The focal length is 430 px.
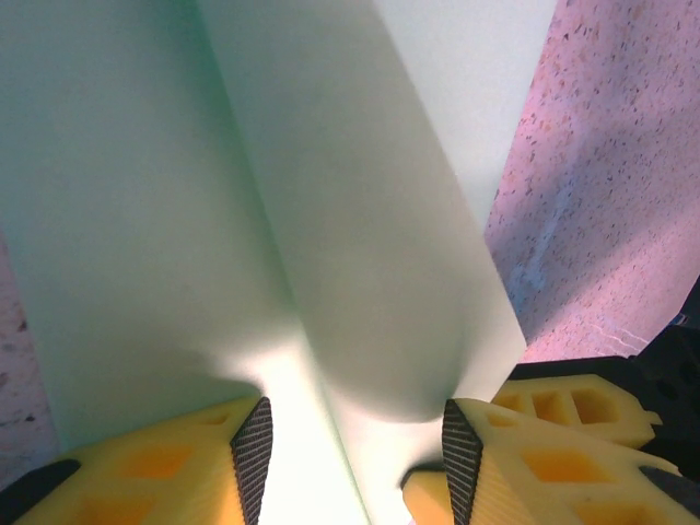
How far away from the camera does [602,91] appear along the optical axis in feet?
0.441

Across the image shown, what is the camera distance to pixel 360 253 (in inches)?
3.37

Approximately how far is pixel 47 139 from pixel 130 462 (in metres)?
0.048

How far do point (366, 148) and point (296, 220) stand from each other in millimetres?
18

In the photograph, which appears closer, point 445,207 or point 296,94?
point 296,94

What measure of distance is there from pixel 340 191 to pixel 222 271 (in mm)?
25

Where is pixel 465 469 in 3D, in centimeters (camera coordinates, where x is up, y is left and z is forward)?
(-3.9, -2.1, 7.8)

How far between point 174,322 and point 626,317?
33.4 cm

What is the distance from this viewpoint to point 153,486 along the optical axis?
5.8cm

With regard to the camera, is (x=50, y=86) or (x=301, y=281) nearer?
(x=50, y=86)

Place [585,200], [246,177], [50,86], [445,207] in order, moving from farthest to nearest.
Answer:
[585,200], [445,207], [246,177], [50,86]

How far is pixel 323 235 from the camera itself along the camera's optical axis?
0.261 feet

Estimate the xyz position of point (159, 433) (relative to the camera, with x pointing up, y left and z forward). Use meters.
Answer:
(-0.029, 0.032, 0.072)

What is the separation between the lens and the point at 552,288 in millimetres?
181

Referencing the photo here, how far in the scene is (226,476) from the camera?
0.221 ft

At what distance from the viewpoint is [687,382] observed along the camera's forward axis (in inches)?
4.87

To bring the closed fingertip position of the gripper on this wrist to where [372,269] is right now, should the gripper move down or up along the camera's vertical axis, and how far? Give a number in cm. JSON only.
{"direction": "up", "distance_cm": 3.3}

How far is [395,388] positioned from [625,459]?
0.048 m

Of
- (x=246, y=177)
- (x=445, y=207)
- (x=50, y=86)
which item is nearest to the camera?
(x=50, y=86)

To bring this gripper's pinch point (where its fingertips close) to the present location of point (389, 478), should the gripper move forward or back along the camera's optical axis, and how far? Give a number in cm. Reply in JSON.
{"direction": "forward", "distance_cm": 2.6}

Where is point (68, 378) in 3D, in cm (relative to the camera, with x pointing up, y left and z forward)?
(-1.7, 4.2, 6.3)

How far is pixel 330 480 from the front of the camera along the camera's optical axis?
124mm

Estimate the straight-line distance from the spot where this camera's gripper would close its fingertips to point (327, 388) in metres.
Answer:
0.011

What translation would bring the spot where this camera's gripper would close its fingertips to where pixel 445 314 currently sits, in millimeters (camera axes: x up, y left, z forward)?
(22, -21, 5)

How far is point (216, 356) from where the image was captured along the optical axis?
0.079 metres

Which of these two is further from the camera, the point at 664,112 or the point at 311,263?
the point at 664,112

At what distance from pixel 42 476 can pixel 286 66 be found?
0.069m
